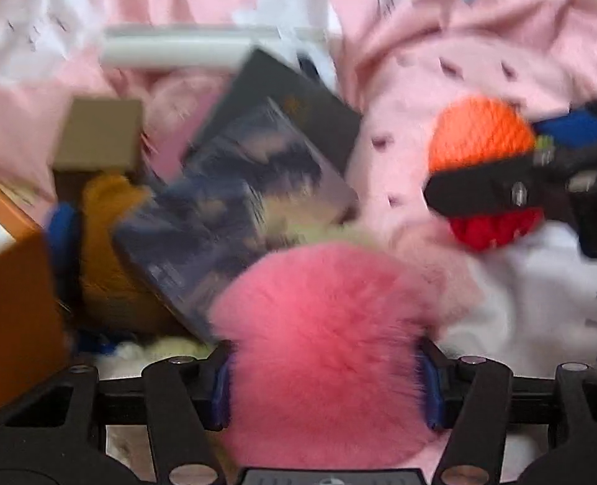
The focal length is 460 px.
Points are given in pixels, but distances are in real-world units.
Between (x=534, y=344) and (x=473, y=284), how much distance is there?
0.096 feet

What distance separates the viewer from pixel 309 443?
103 mm

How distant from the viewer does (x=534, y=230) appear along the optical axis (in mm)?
155

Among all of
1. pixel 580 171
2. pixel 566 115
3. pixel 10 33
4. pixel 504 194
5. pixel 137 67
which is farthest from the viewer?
pixel 10 33

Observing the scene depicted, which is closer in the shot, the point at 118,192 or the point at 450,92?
the point at 118,192

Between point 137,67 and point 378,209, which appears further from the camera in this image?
point 137,67

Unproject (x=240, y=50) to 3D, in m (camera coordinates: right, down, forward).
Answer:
(-0.039, -0.124, 0.282)

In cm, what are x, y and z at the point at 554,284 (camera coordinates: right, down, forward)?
(8.7, 1.5, 14.0)

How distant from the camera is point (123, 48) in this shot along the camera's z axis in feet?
0.916

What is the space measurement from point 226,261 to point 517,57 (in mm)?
221

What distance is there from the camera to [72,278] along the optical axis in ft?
0.586

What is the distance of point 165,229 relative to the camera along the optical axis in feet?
0.540

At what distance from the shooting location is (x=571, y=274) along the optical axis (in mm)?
140

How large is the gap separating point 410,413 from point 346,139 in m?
0.165

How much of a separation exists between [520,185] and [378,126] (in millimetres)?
113

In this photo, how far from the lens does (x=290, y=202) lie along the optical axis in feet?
0.597

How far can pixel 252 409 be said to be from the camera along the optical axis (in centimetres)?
10.6

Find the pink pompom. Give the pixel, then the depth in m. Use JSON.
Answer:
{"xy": [329, 351], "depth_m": 0.107}
